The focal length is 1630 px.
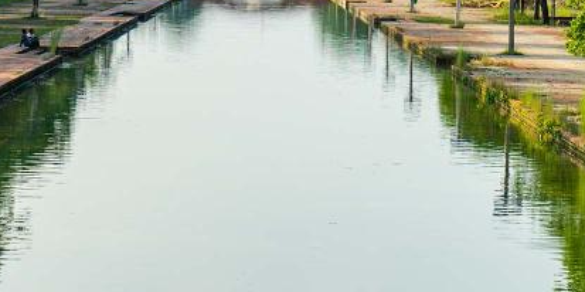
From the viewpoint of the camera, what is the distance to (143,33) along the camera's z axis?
7243cm

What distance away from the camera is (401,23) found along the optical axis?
7916 centimetres

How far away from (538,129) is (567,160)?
11.3 ft

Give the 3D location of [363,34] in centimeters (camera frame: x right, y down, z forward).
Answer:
(326, -513, 7509)

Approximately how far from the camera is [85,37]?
6212 centimetres

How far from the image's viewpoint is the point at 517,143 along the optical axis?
1300 inches

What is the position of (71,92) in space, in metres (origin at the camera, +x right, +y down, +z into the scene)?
(-5.84, -1.40, 42.98)

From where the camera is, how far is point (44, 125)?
3534cm

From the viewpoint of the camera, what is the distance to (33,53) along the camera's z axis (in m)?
52.0

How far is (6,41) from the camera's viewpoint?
5891 centimetres

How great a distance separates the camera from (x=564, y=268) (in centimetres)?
2042

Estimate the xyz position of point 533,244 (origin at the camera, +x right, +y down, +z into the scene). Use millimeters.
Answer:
(3244, 1322, 22131)

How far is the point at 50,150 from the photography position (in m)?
31.1
